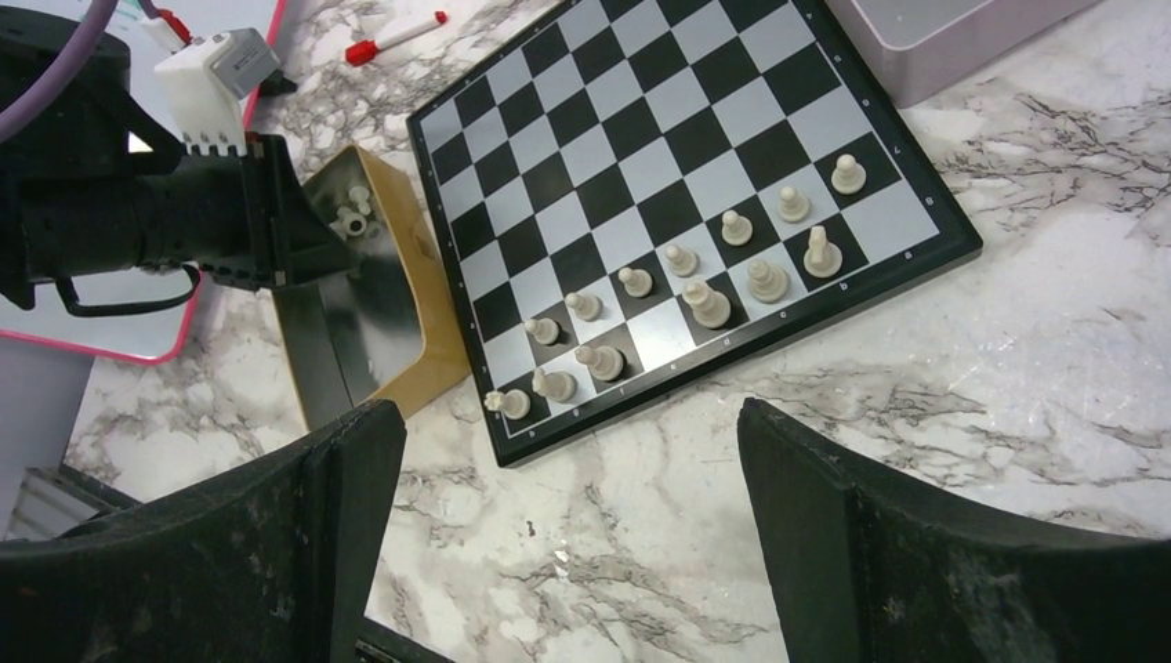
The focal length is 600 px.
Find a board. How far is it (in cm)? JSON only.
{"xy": [635, 123], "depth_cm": 36.5}
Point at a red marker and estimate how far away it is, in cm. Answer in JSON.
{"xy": [401, 31], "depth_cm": 50.9}
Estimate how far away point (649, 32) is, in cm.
37.4
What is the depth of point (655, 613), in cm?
32.0
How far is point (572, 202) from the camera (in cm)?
37.6
